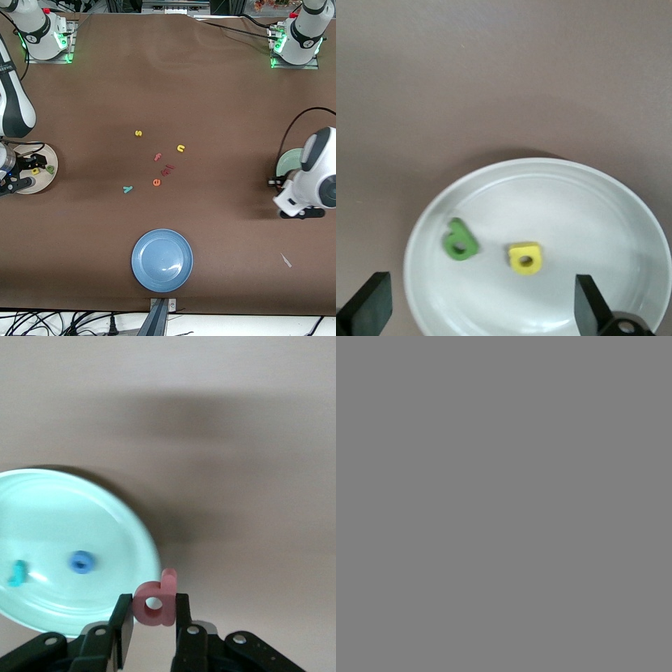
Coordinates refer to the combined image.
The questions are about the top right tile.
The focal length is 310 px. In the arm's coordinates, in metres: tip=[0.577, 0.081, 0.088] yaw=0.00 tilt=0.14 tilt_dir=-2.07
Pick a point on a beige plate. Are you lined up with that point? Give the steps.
Beige plate: pixel (601, 207)
Going straight down, the gripper lands at: (498, 220)
Gap right in the picture ≈ 0.077 m
Gap up in the picture ≈ 0.012 m
Picture right, in the arm's axes = (cos(yaw), sin(yaw)) = (cos(0.00), sin(0.00)) = (1.000, 0.000)
Picture up, in the arm's axes = (-sin(yaw), cos(yaw)) = (0.000, 1.000)
Move = gap right × picture right + gap up × picture up = 0.077 × (1.000, 0.000) + 0.012 × (0.000, 1.000) = (0.077, 0.012) m
New position = tip + move = (0.577, 0.081) + (0.077, 0.012) = (0.654, 0.093) m
Distance to move = √(0.077² + 0.012²) = 0.078 m
Lined up (within 0.02 m)? 0.078 ≥ 0.02, so no
